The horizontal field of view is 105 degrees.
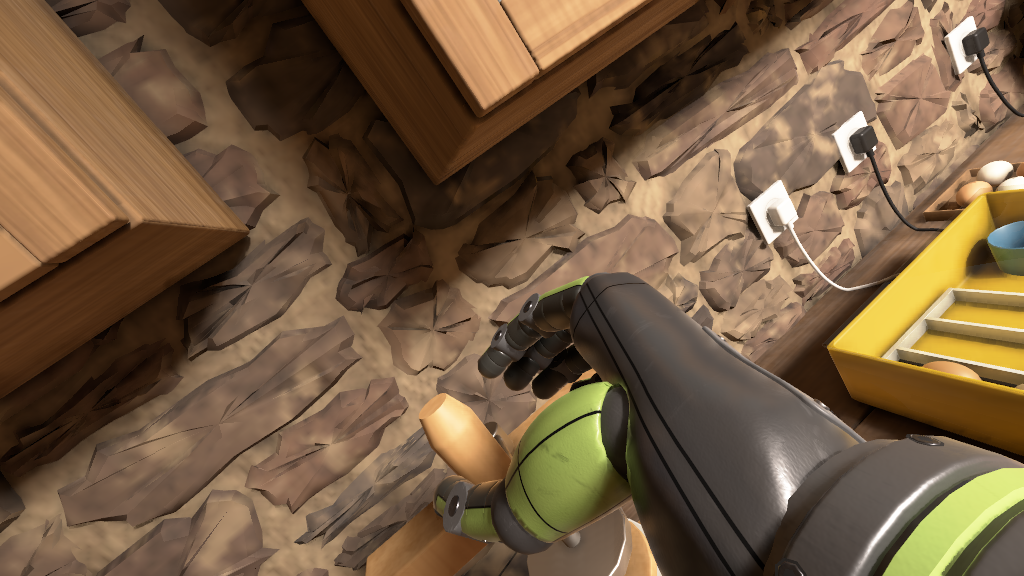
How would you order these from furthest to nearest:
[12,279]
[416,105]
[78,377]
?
[78,377]
[416,105]
[12,279]

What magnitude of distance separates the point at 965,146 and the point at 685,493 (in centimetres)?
129.8

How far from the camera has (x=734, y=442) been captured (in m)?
0.068

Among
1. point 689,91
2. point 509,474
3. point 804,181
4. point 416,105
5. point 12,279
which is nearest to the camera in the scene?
point 509,474

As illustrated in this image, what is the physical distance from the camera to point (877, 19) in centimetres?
75.6

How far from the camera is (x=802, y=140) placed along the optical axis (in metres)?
0.716

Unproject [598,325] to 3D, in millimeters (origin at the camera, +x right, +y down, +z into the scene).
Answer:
(26, 11, 117)

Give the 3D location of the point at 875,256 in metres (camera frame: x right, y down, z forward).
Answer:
(0.711, -0.062, 0.771)

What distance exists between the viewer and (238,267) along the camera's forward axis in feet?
1.608

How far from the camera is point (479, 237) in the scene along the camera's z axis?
0.571 m

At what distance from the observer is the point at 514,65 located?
0.258 m

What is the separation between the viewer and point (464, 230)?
572mm

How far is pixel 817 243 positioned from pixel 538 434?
2.860ft

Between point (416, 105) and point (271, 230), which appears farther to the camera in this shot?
point (271, 230)

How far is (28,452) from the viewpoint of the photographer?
1.458 ft

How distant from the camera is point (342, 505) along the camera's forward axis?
554 mm

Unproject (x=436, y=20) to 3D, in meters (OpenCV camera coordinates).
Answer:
(-0.046, -0.164, 0.242)

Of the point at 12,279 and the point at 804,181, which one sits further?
the point at 804,181

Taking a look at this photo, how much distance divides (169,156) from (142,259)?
0.143m

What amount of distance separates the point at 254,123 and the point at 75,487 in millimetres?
477

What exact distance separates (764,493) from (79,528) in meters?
0.743

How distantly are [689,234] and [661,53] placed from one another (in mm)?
291

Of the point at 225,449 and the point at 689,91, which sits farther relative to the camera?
the point at 689,91
